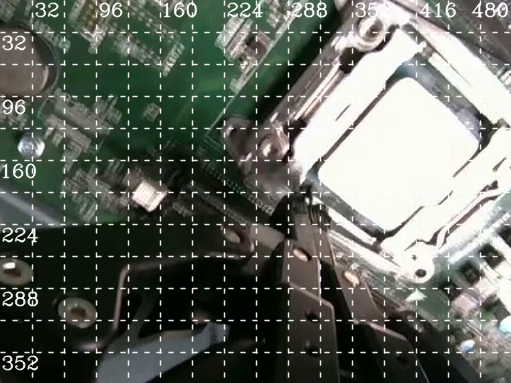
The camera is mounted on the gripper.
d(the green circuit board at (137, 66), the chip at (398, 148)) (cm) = 8.8
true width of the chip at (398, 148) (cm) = 4.4
